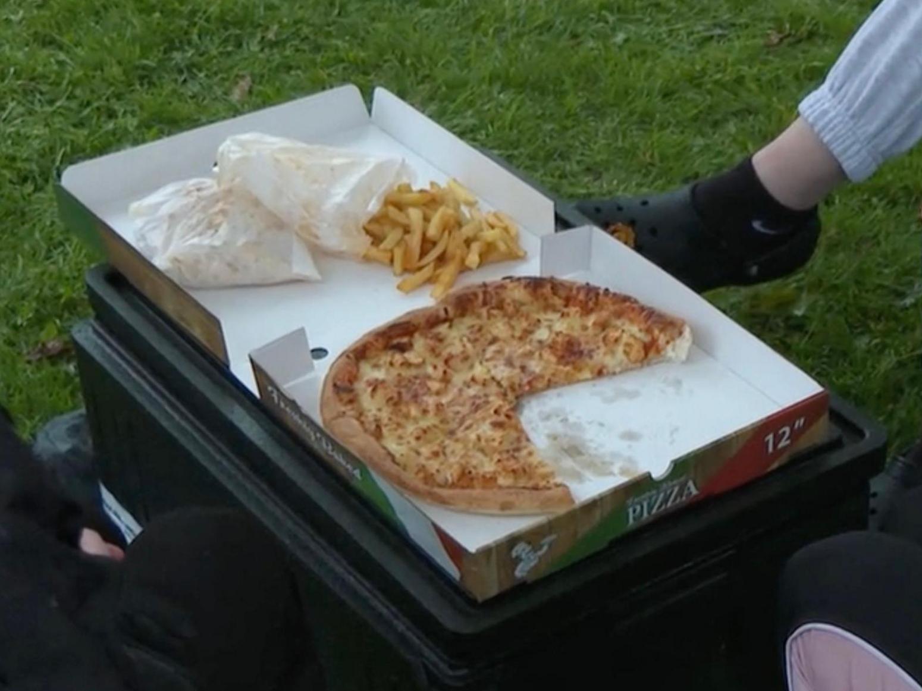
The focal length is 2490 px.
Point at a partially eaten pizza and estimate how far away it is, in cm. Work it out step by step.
Pixel: (480, 384)
Edge pixels: (346, 445), (681, 320)
Apparent size = √((681 − 346)² + (445 − 320)²) = 358 px
Actual size ≈ 27.5 cm
Depth = focal length × actual size / apparent size = 2490 × 27.5 / 358 = 191.3 cm
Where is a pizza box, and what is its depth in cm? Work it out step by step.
Pixel: (571, 427)
Edge pixels: (66, 171), (766, 470)
Apparent size = √((766 − 66)² + (470 − 171)²) = 761 px
Actual size ≈ 58.9 cm
Depth = focal length × actual size / apparent size = 2490 × 58.9 / 761 = 192.7 cm
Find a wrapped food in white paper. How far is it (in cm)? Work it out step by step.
Pixel: (313, 186)
Edge pixels: (216, 154), (378, 207)
Apparent size = √((378 − 216)² + (207 − 154)²) = 170 px
Actual size ≈ 13.9 cm
Depth = focal length × actual size / apparent size = 2490 × 13.9 / 170 = 203.6 cm
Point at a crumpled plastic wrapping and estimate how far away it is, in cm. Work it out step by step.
Pixel: (265, 214)
Edge pixels: (137, 244), (408, 174)
Apparent size = √((408 − 137)² + (244 − 174)²) = 280 px
Actual size ≈ 22.7 cm
Depth = focal length × actual size / apparent size = 2490 × 22.7 / 280 = 201.9 cm
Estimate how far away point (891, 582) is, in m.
1.658
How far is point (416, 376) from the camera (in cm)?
191.3
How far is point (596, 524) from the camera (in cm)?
175.5
